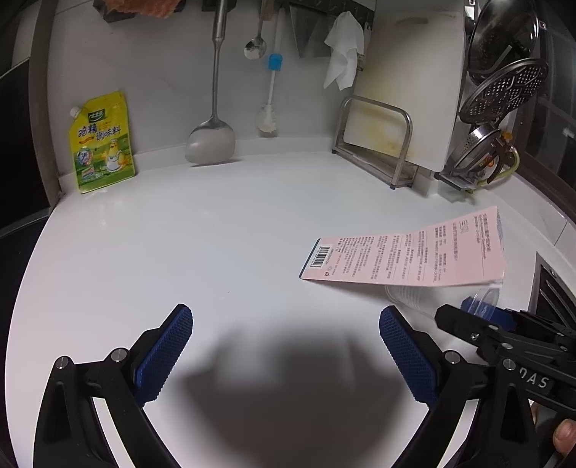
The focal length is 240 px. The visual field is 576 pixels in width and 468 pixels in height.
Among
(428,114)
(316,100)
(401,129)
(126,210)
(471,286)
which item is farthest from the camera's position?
(316,100)

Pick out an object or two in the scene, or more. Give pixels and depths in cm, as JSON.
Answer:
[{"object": "yellow pouch", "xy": [101, 142], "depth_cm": 30.6}]

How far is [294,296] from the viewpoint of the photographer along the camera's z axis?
0.211 m

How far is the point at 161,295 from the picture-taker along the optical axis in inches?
7.48

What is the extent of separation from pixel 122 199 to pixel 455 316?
1.464ft

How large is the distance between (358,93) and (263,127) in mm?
257

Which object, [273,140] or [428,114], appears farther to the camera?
[273,140]

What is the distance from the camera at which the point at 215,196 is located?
0.342m

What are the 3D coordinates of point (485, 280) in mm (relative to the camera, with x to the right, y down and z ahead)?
(129, 29, 110)

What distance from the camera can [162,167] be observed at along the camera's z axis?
1.359ft

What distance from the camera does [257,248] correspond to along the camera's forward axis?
0.852 ft

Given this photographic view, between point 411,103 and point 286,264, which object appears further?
point 411,103

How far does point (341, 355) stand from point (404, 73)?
1.729 ft

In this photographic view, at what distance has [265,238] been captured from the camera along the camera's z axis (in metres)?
0.276

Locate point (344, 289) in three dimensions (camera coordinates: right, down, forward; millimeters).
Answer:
(57, 55, 225)

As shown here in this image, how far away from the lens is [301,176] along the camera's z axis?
436mm

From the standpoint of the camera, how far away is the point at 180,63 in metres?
0.316

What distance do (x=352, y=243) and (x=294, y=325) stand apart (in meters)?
0.107
